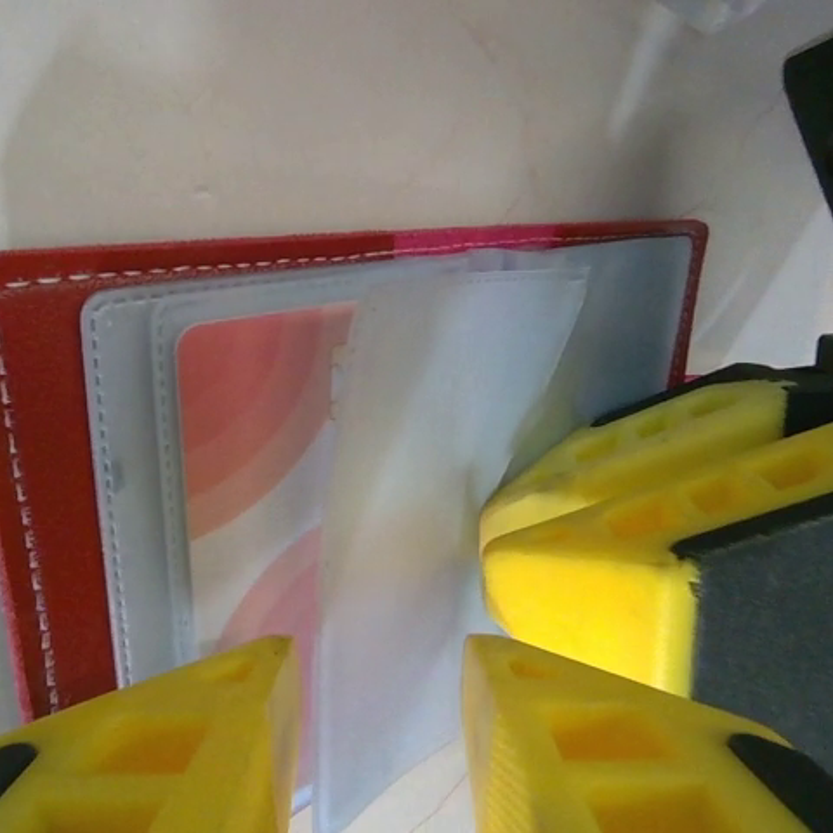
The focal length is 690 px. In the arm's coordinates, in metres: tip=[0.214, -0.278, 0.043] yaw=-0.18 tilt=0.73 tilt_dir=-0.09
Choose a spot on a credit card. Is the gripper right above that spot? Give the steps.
Credit card: pixel (255, 452)
Going straight down, the gripper lands at: (292, 600)
Offset right in the image ~ -0.004 m
Offset up in the image ~ 0.028 m
Image right, in the arm's axes = (cos(yaw), sin(yaw)) = (cos(-0.18), sin(-0.18)) = (0.984, -0.179)
Image up, in the arm's axes = (-sin(yaw), cos(yaw)) = (0.179, 0.984)
Move = offset right * image right + offset up * image up = -0.004 * (0.984, -0.179) + 0.028 * (0.179, 0.984) = (0.001, 0.028) m
Goal = tip + move = (0.214, -0.278) + (0.001, 0.028) = (0.215, -0.250) m
Distance to move = sqrt(0.001**2 + 0.028**2) = 0.028 m
Lined up (within 0.02 m)? 0.028 >= 0.02, so no
